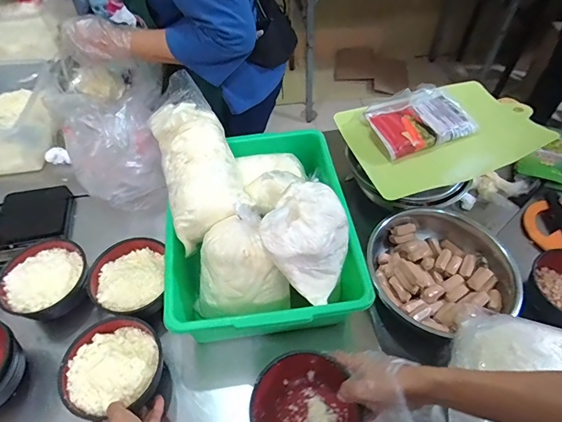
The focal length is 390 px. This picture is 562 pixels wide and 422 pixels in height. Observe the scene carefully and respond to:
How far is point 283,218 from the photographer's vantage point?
0.539 metres

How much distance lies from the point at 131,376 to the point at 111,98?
0.723 m

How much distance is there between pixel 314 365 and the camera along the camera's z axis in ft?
1.867

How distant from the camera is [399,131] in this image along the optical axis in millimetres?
722

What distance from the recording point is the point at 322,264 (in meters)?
0.564

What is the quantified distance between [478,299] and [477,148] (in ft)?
0.922

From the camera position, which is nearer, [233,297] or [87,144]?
[233,297]

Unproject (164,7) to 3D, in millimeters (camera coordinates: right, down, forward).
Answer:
(-238, -415, 789)

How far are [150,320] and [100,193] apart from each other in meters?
0.271

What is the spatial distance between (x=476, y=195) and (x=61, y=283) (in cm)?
84.4

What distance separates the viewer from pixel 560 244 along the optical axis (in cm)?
78.0

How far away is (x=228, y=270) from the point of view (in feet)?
1.879

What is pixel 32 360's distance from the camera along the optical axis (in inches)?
25.33

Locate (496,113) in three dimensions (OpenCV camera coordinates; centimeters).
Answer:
(43.5, -19.8, 78.1)

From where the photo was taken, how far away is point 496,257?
2.410 feet

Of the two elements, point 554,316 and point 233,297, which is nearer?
point 233,297

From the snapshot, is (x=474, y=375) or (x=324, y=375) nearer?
(x=474, y=375)

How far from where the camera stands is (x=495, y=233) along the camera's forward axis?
83.5cm

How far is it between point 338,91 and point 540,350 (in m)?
1.835

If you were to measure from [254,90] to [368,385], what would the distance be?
2.387 ft

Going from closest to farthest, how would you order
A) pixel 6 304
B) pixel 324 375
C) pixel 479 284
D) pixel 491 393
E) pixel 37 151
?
pixel 491 393 → pixel 324 375 → pixel 6 304 → pixel 479 284 → pixel 37 151

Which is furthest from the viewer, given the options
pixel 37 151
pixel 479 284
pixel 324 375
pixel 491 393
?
pixel 37 151

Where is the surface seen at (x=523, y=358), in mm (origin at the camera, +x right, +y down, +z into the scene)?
(317, 193, 504)
